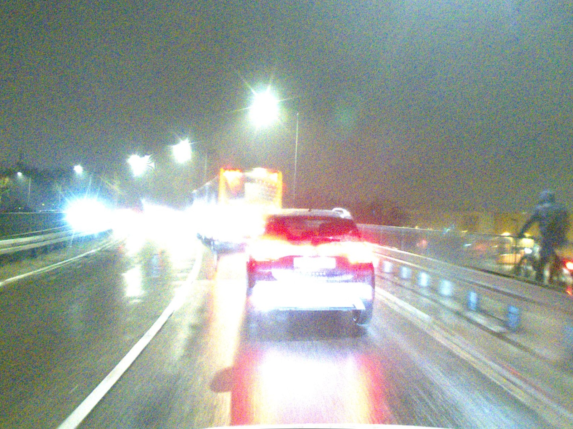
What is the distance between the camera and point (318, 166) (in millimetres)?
6877

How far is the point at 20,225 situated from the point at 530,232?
69.9 feet

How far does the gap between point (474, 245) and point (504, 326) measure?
329 inches

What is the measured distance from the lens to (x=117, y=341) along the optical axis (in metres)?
7.10

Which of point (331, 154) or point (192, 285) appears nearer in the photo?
point (331, 154)

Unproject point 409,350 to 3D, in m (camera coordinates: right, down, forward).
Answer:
(1.39, 1.47, 6.49)

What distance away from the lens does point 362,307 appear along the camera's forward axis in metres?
6.91

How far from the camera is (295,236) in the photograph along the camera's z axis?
690 centimetres

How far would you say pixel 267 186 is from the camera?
72.6 feet

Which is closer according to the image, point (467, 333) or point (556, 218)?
point (467, 333)

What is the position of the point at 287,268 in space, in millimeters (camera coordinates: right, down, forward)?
(15, 610, 6895)

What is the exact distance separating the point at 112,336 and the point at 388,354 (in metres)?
3.44

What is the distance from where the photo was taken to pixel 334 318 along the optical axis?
22.5 feet

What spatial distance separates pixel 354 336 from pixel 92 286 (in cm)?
700

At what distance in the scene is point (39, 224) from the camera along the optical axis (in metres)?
27.6

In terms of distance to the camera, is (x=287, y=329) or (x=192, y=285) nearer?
(x=287, y=329)

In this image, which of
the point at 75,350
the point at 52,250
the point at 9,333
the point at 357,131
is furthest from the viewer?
the point at 52,250

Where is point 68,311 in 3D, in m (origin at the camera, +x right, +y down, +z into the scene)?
(-3.40, 1.44, 9.14)

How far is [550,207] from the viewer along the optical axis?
9494 millimetres

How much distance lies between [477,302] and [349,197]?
3.13m

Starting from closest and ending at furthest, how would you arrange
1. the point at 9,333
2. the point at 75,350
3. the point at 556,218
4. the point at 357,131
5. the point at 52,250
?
the point at 75,350 < the point at 357,131 < the point at 9,333 < the point at 556,218 < the point at 52,250

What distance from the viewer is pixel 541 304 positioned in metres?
6.35

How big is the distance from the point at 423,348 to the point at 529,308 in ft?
4.21
